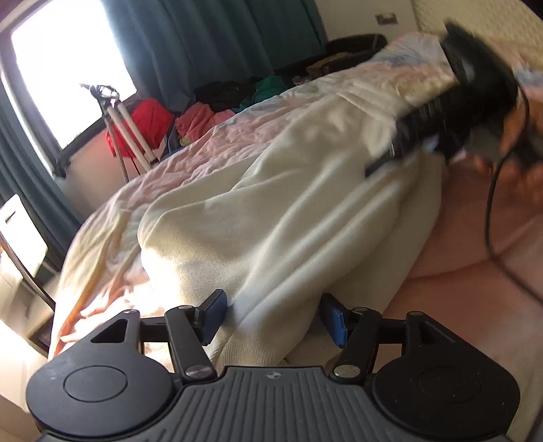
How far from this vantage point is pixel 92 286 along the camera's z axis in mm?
341

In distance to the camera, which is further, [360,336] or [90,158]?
[90,158]

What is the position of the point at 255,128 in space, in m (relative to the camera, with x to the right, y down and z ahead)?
(-0.046, -0.267, 0.590)

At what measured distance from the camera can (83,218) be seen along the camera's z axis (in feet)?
4.66

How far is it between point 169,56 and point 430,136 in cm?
173.0

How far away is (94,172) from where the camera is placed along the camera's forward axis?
137.7cm

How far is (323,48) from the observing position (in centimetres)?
170.0

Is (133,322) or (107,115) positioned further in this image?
(107,115)

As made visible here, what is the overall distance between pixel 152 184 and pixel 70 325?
36.4 cm

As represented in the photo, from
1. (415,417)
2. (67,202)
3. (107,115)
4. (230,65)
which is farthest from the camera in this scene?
(230,65)

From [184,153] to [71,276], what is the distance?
0.41 m

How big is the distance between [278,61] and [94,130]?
55.97 inches

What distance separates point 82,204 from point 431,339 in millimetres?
1946

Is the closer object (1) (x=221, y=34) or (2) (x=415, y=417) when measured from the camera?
(2) (x=415, y=417)

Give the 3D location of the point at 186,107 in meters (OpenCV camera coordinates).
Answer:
(-0.557, -0.816, 1.396)

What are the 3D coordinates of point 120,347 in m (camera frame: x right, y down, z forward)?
(-0.048, 0.035, 0.063)

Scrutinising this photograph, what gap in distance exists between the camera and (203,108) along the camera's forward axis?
4.422 feet

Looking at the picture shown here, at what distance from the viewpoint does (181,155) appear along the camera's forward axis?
0.61m

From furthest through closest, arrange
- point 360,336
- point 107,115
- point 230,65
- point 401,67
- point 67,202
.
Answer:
point 230,65 > point 67,202 > point 107,115 > point 401,67 > point 360,336

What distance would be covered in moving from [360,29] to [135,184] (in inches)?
76.49

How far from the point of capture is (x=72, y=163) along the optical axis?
126.2cm

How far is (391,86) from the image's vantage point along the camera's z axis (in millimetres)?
579

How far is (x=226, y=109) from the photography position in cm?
132.2
